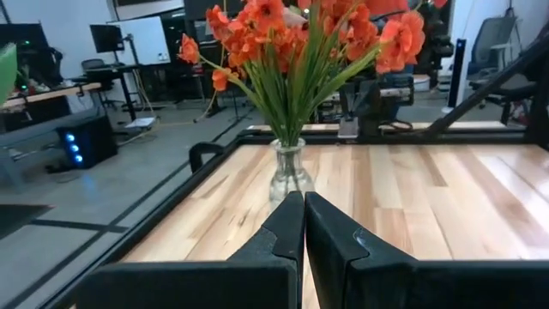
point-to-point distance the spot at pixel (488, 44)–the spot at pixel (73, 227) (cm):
500.4
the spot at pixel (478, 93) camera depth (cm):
63.2
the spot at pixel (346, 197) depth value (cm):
50.4
